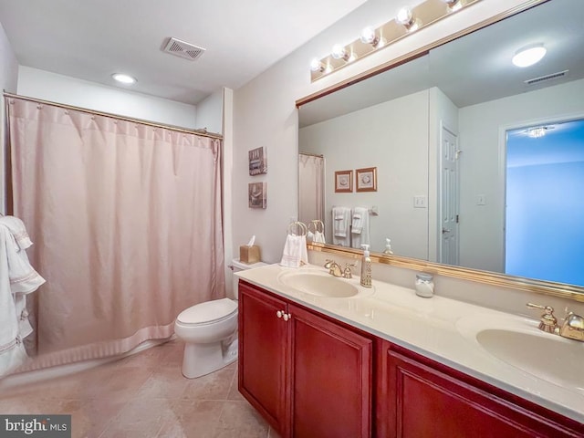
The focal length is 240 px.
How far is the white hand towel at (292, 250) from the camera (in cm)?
163.9
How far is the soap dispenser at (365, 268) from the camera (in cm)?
125.7
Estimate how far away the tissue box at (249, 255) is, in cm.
209.8
